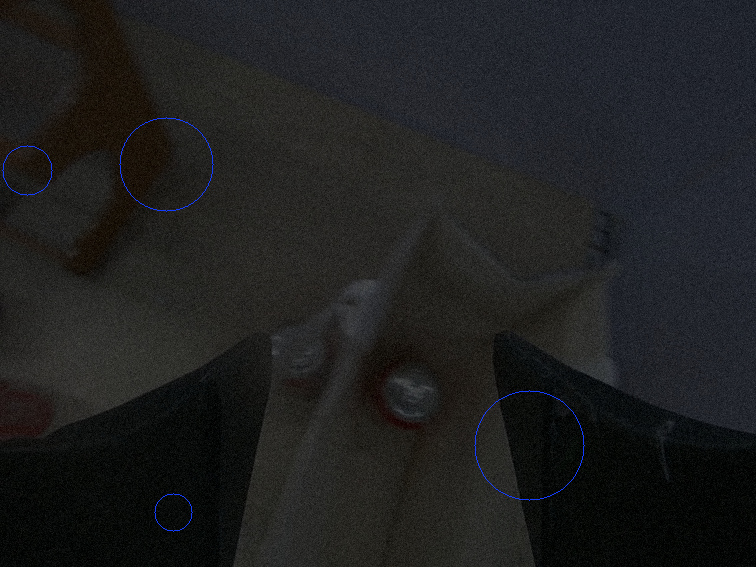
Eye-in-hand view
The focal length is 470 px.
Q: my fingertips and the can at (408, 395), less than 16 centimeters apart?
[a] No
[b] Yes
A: [a]
